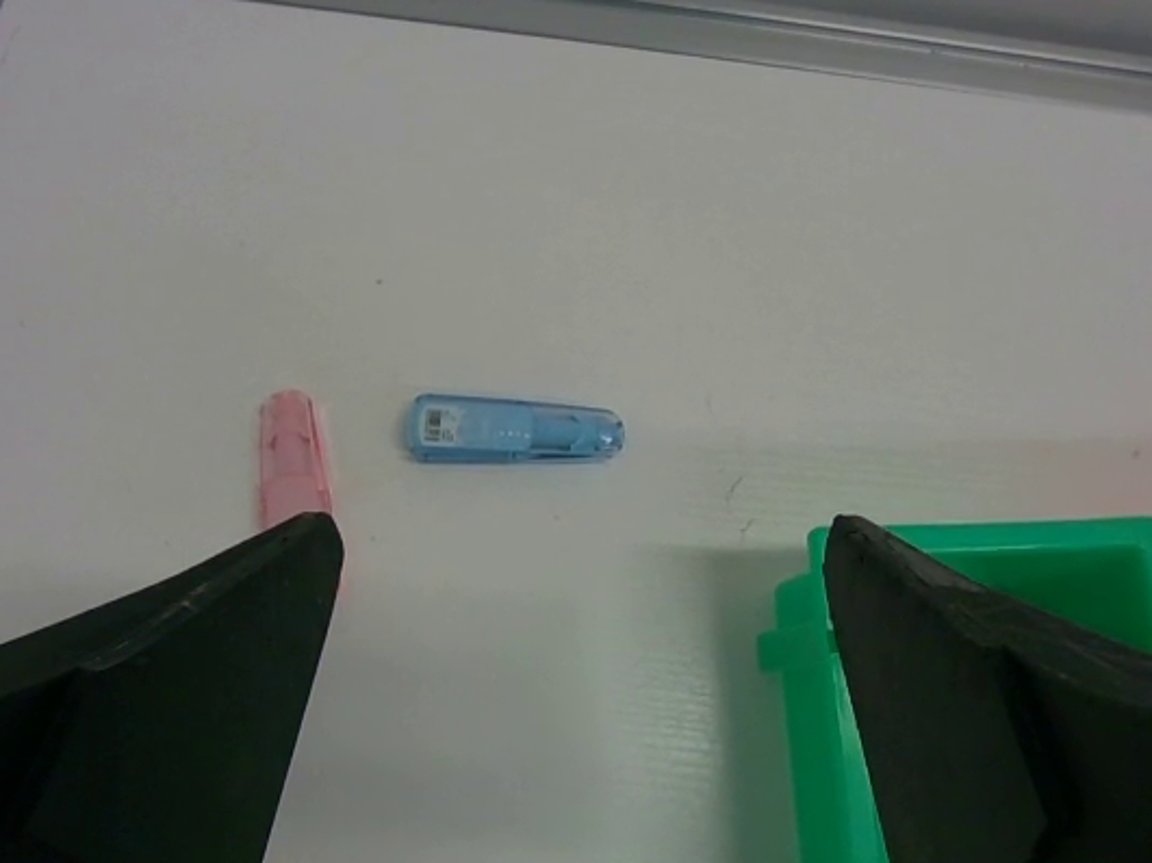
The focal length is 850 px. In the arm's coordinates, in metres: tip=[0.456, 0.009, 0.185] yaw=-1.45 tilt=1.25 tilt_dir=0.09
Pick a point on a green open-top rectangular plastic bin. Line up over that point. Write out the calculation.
Green open-top rectangular plastic bin: at (1098, 573)
Spot straight below the gripper: (555, 651)
Gap right in the image ≈ 0.181 m
Gap up in the image ≈ 0.018 m
Image right, in the arm's axes = (cos(yaw), sin(yaw)) = (cos(-1.45), sin(-1.45)) = (0.121, -0.993)
Image up, in the arm's axes = (-sin(yaw), cos(yaw)) = (0.993, 0.121)
Move = gap right × image right + gap up × image up = 0.181 × (0.121, -0.993) + 0.018 × (0.993, 0.121) = (0.040, -0.178) m
Goal = tip + move = (0.456, 0.009) + (0.040, -0.178) = (0.496, -0.169) m
Length of the move = √(0.040² + (-0.178)²) = 0.182 m
Lined up before the move (within 0.02 m)? 0.182 ≥ 0.02, so no
